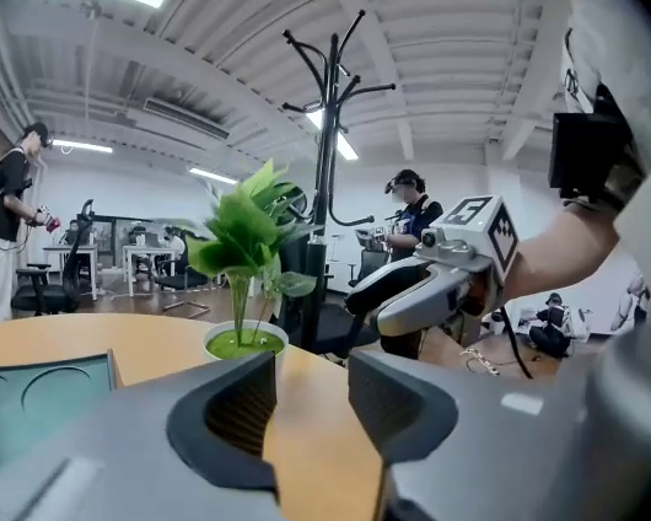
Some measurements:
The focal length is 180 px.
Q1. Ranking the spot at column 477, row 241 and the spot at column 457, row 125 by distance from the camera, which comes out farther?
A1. spot at column 457, row 125

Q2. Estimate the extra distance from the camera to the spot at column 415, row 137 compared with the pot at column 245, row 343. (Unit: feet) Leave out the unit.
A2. 8.3

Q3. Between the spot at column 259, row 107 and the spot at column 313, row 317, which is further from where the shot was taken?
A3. spot at column 259, row 107

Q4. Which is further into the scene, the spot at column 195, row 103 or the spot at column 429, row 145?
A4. spot at column 429, row 145

